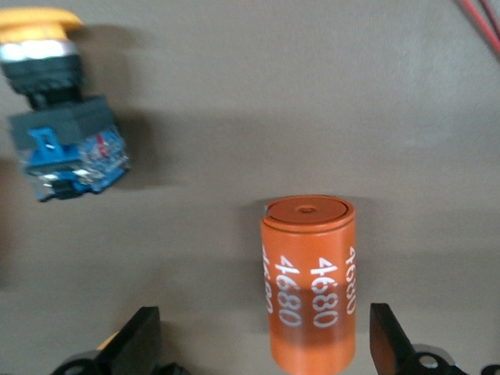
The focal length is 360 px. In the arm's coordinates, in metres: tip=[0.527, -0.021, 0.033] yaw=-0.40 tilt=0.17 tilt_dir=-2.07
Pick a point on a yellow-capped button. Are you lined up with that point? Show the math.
Yellow-capped button: at (52, 101)
Going straight down, the gripper lands at: (267, 308)
Error right in the image: about -0.090 m
Error up in the image: about 0.098 m
Image right, in the arm's axes = (cos(yaw), sin(yaw)) = (cos(-0.40), sin(-0.40)) = (0.921, -0.389)
Image up, in the arm's axes = (-sin(yaw), cos(yaw)) = (0.389, 0.921)
Move = error right * image right + error up * image up = -0.090 * (0.921, -0.389) + 0.098 * (0.389, 0.921) = (-0.045, 0.125) m
Goal = tip + move = (0.527, -0.021) + (-0.045, 0.125) = (0.482, 0.104) m
Length of the move = sqrt((-0.045)^2 + 0.125^2) = 0.133 m
Lined up (within 0.02 m)? 0.133 >= 0.02, so no
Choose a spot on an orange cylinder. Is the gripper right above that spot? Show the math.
Orange cylinder: at (310, 293)
Going straight down, the gripper lands at: (267, 308)
Error right in the image: about 0.019 m
Error up in the image: about 0.014 m
Image right, in the arm's axes = (cos(yaw), sin(yaw)) = (cos(-0.40), sin(-0.40)) = (0.921, -0.389)
Image up, in the arm's axes = (-sin(yaw), cos(yaw)) = (0.389, 0.921)
Move = error right * image right + error up * image up = 0.019 * (0.921, -0.389) + 0.014 * (0.389, 0.921) = (0.023, 0.006) m
Goal = tip + move = (0.527, -0.021) + (0.023, 0.006) = (0.550, -0.015) m
Length of the move = sqrt(0.023^2 + 0.006^2) = 0.024 m
Lined up (within 0.02 m)? 0.024 >= 0.02, so no
